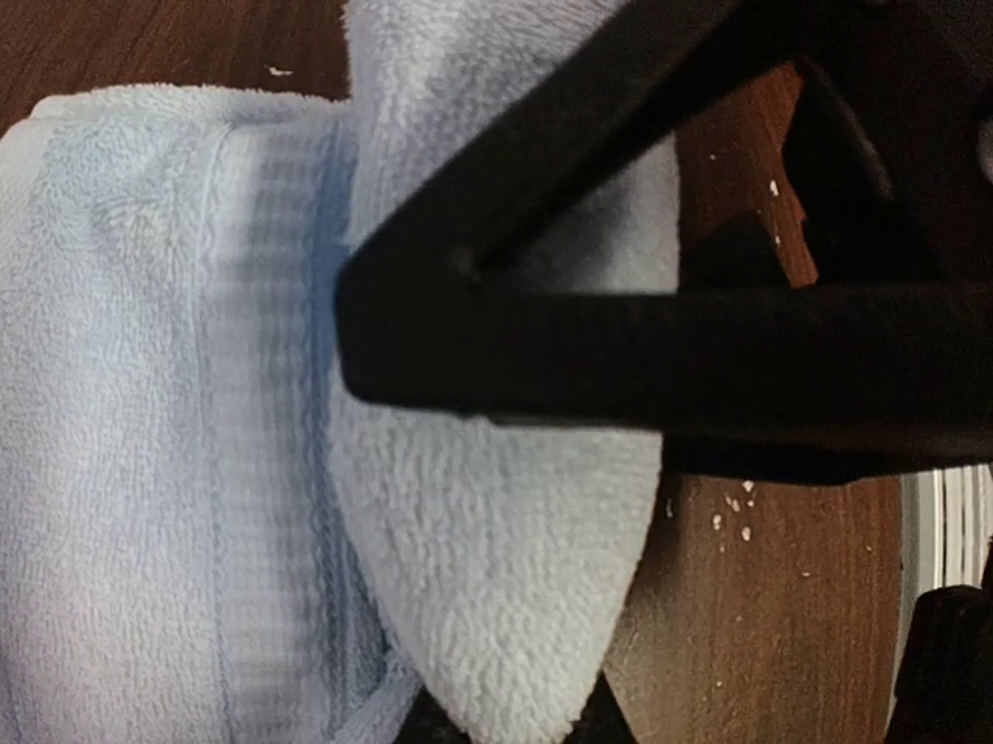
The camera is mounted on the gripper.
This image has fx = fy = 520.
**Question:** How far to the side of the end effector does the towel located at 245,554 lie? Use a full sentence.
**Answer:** The horizontal offset in the image from the tool tip to the towel located at 245,554 is 49 mm to the left.

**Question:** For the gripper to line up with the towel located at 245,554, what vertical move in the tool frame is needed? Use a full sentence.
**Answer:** In the wrist view, the vertical jog that puts the tool tip in line with the towel located at 245,554 is 25 mm up.

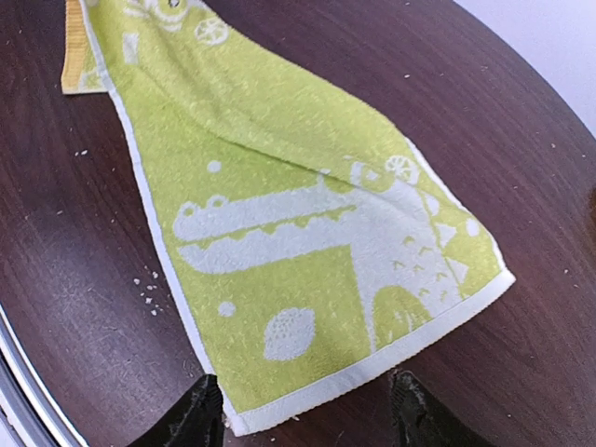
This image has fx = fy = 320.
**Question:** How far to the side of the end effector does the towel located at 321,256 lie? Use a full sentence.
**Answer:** The horizontal offset in the image from the tool tip to the towel located at 321,256 is 10 mm to the right.

